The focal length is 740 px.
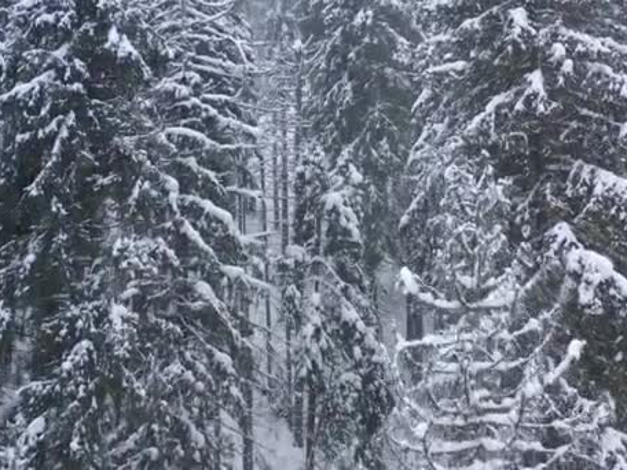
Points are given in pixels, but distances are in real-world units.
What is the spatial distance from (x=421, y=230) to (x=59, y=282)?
892 centimetres

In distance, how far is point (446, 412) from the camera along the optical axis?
794 centimetres

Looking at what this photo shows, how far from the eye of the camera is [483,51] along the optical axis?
505 inches

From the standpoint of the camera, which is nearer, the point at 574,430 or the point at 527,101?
the point at 574,430

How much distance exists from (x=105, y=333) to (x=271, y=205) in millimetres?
31122

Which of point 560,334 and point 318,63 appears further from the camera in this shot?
point 318,63

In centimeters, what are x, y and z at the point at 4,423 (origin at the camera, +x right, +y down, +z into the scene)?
(-536, 328, 1276)

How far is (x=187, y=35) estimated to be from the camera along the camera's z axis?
15.6 metres

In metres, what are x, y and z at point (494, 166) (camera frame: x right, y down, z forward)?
(3.02, -1.14, 12.41)

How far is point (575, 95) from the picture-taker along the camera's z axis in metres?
12.1

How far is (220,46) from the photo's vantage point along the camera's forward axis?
19.1m

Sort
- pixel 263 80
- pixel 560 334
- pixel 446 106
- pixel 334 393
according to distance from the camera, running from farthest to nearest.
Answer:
pixel 263 80
pixel 334 393
pixel 446 106
pixel 560 334

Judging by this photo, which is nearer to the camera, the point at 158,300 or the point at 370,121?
the point at 158,300

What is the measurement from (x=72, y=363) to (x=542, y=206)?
7.91 meters

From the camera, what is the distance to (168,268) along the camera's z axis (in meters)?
14.0

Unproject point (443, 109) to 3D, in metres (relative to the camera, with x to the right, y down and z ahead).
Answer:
(2.42, -2.34, 13.82)

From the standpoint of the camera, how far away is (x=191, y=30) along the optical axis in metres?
16.7

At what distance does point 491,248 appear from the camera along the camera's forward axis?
998 centimetres

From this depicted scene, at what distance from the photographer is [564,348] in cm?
1141

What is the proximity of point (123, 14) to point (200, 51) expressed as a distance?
5399 mm

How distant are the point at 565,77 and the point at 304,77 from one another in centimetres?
1532

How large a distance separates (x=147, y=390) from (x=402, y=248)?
10798mm

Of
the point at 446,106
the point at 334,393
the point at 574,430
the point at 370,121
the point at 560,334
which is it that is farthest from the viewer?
the point at 370,121
